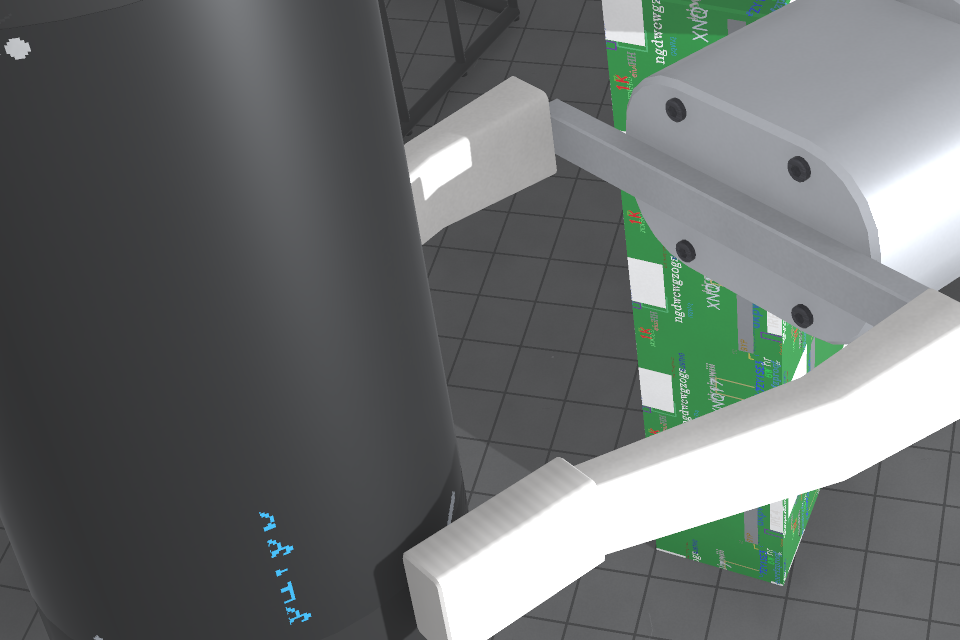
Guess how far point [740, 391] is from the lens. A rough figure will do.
~61 cm
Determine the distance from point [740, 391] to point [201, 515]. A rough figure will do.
~39 cm
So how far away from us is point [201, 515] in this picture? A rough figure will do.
~25 cm
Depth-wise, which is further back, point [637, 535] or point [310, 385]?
point [637, 535]
